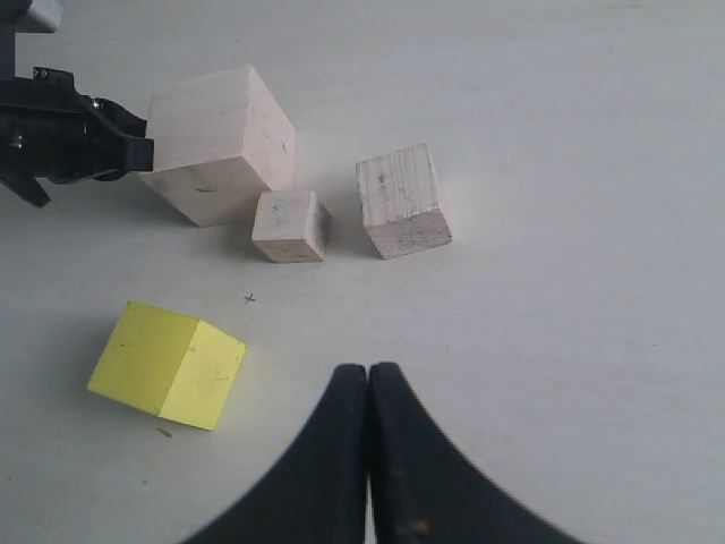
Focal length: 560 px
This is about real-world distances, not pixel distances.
| distance the point at [119, 17] to the point at [148, 299] | 0.357 m |
| the point at [223, 336] vs the point at [148, 299] nearer camera | the point at [223, 336] |
| the point at [119, 17]/the point at [249, 524] closer to camera | the point at [249, 524] |
| the point at [582, 526] distance from viewpoint | 0.284 m |
| the point at [223, 336] ↔ the point at [594, 251] distance | 0.239 m |
